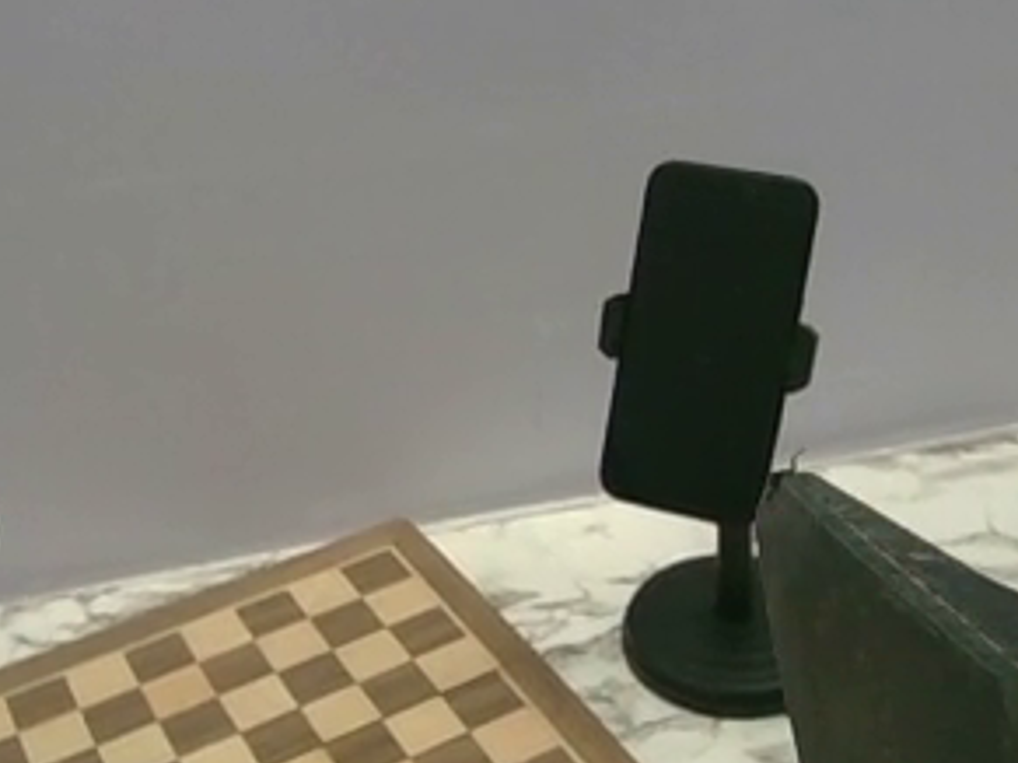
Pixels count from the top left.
Imagine arms parked at each side of the frame. Which arm, right or left, would need to stretch less to reach the black phone at (704, 337)?

Right

If the camera swivels sideways, in which direction, left or right, is the black round disc at (704, 659) lost before it is ever centred?

Left

Sweeping sideways from the photo's centre, which direction gets you to the edge without ever passing the black phone at (704, 337), right or left?

Left

Turn this picture through a full turn: is the black round disc at (704, 659) then on the left or right of it?

Right

